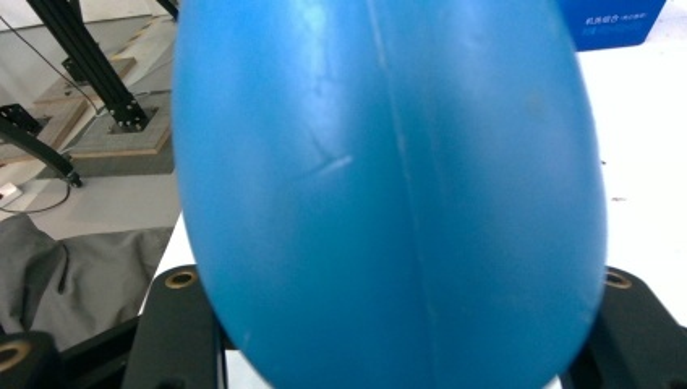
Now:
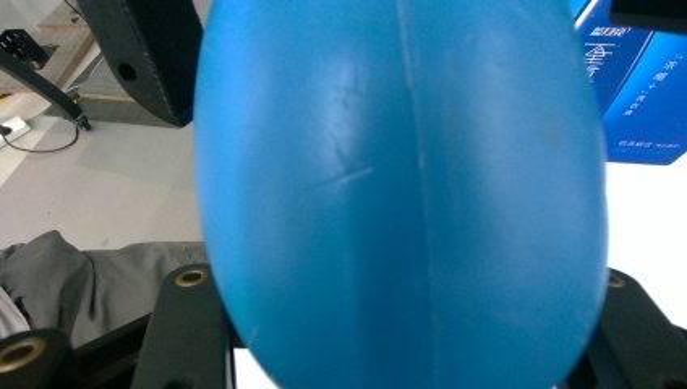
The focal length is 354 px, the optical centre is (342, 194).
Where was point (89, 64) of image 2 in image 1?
[82, 127]
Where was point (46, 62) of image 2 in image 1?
[39, 132]
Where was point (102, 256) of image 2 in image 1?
[77, 241]
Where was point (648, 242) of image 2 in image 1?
[639, 100]
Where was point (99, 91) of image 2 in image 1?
[91, 150]
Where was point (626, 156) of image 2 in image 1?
[596, 40]
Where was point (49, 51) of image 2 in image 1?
[43, 122]
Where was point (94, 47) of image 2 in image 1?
[87, 113]
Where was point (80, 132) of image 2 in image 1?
[71, 189]
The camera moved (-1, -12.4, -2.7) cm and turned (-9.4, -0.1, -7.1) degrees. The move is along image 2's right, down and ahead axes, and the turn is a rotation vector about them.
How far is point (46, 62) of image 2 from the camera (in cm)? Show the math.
Same point in image 1: (39, 132)
Lens distortion: small
Without the rotation = (39, 132) rotated by (9.4, 0.1, 7.1) degrees = (38, 30)
Shift in y = 30 - 62 = -32 px
Pixels from centre = 30 - 194 = -164 px
Depth = (focal length · move down - pixels from centre · move ahead) / shift = (354 · (-12.4) - (-164) · (-2.7)) / (-32) = (-4389.6 - 442.8) / (-32) = -4832.4 / (-32) = 151.0 cm
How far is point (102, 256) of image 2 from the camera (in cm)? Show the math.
Same point in image 1: (77, 241)
Lens distortion: small
Without the rotation = (77, 241) rotated by (9.4, 0.1, 7.1) degrees = (78, 150)
Shift in y = 150 - 256 = -106 px
Pixels from centre = 150 - 194 = -44 px
Depth = (focal length · move down - pixels from centre · move ahead) / shift = (354 · (-12.4) - (-44) · (-2.7)) / (-106) = (-4389.6 - 118.8) / (-106) = -4508.4 / (-106) = 42.5 cm
